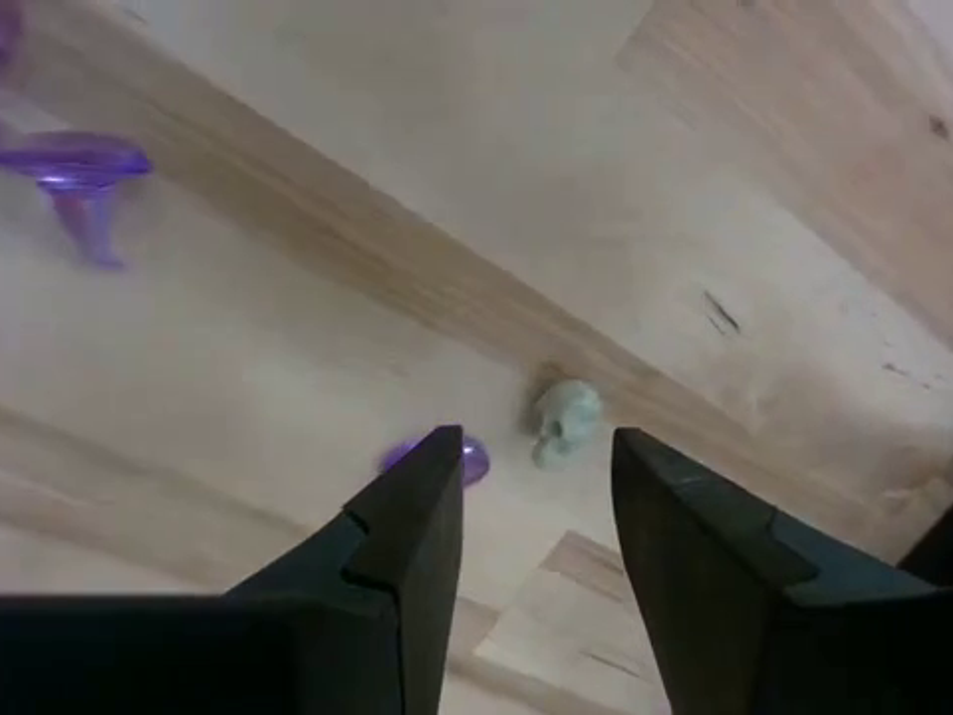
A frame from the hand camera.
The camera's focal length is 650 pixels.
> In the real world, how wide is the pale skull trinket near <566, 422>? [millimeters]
14 mm or so.
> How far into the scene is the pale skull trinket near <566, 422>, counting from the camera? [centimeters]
Close to 14.4 cm.
